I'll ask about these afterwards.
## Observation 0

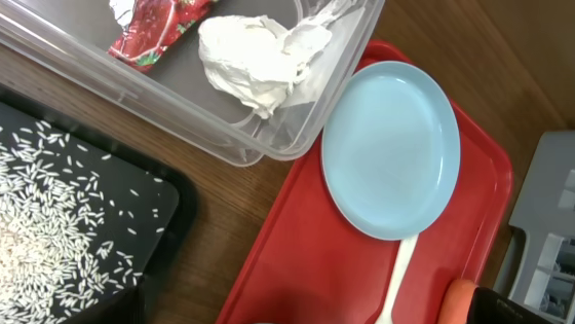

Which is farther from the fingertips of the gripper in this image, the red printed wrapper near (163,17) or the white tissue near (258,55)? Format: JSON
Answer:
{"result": "red printed wrapper"}
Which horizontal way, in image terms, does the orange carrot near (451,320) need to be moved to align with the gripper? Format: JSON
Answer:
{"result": "left"}
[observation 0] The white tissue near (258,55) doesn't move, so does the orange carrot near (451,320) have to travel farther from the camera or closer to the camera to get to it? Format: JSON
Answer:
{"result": "closer"}
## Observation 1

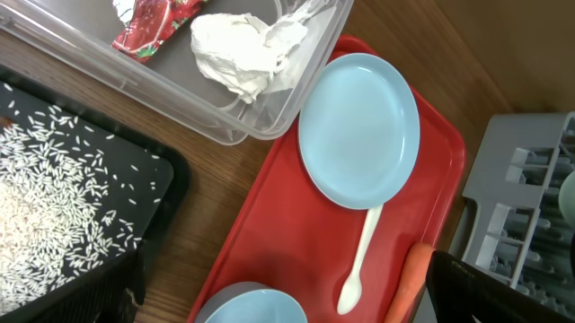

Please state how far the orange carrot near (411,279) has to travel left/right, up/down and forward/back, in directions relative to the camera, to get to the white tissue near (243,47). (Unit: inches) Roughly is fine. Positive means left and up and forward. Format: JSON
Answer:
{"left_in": 8, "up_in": 10, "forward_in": -6}
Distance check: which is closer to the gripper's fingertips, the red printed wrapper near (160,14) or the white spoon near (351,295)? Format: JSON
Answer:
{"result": "red printed wrapper"}
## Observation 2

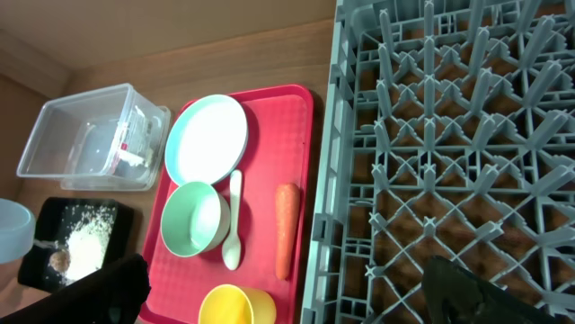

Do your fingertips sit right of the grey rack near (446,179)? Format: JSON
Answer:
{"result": false}
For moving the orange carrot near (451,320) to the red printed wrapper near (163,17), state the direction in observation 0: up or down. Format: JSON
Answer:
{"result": "up"}
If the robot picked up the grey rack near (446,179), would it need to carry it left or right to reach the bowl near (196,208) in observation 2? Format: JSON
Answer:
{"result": "left"}
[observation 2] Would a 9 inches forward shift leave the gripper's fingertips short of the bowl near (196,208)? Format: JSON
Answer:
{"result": true}
